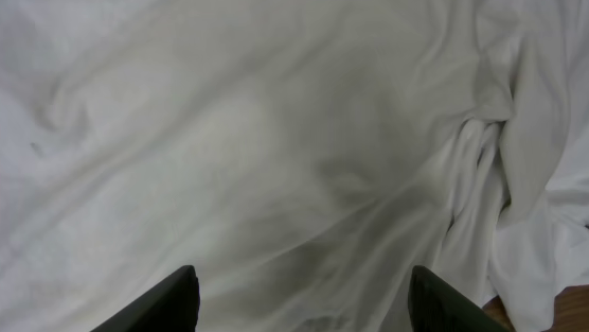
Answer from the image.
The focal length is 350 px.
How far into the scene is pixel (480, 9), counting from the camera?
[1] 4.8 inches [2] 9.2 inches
2
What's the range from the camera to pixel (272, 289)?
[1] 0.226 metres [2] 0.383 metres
1
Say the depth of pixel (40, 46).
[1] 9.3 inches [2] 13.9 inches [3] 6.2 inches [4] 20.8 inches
3
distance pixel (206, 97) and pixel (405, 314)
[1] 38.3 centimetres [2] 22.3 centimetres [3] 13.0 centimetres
2
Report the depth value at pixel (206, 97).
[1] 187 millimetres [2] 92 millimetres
1
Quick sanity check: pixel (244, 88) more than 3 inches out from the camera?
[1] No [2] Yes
2
